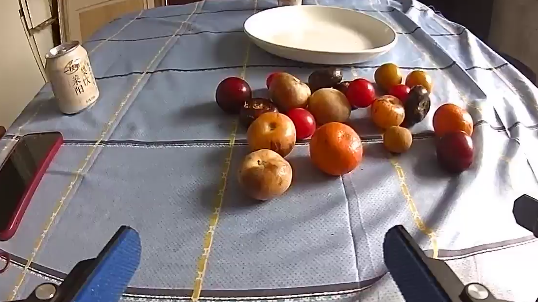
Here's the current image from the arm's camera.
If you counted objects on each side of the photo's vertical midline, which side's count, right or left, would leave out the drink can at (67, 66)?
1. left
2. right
2
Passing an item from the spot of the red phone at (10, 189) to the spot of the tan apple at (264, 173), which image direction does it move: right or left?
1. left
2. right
2
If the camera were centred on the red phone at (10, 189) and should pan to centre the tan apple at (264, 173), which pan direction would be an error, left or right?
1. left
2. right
1
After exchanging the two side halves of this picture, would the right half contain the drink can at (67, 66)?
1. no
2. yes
2
